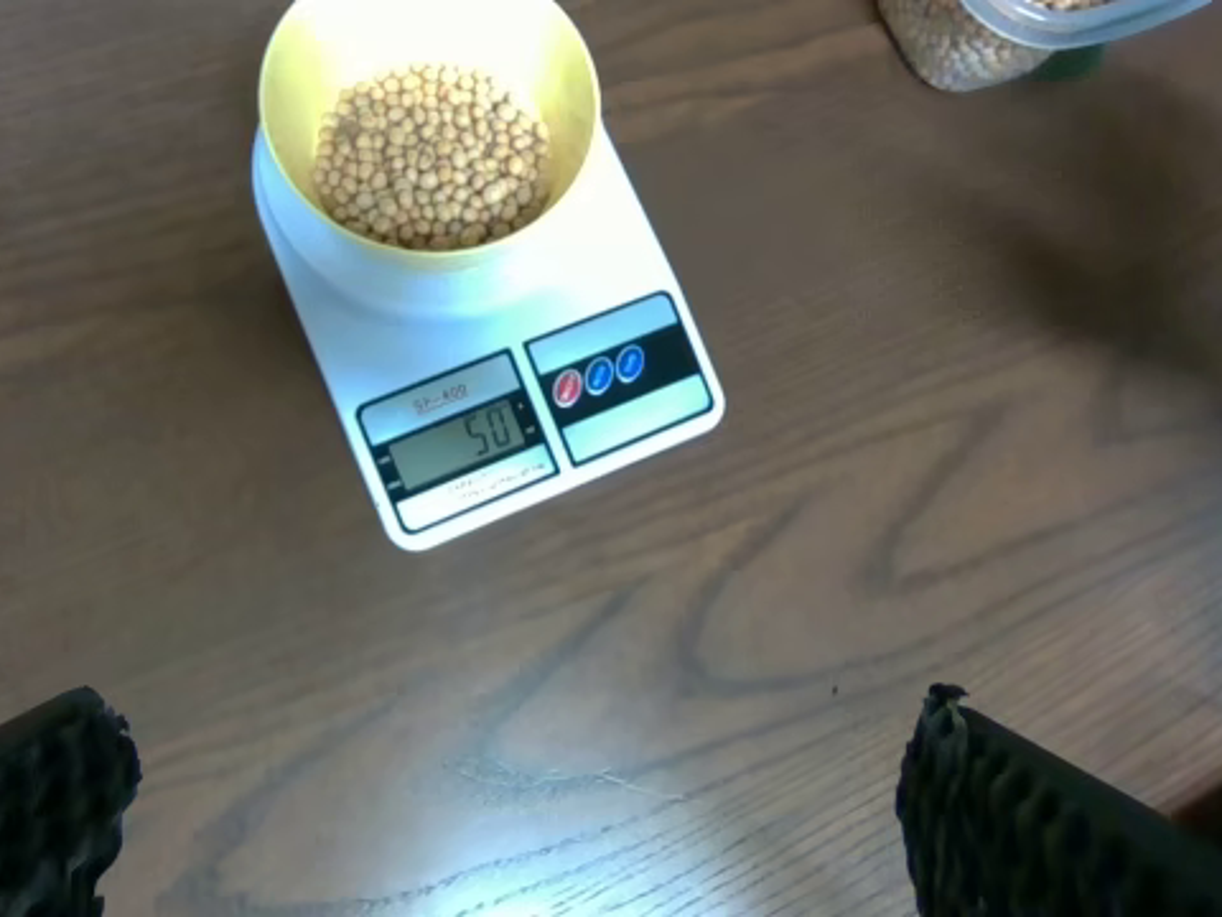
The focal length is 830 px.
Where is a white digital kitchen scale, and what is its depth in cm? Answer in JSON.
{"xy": [515, 370], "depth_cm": 33.5}
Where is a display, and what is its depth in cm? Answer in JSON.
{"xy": [477, 436], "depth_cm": 33.1}
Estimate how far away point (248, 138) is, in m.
0.36
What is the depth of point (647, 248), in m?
0.35
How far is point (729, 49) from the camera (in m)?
0.40
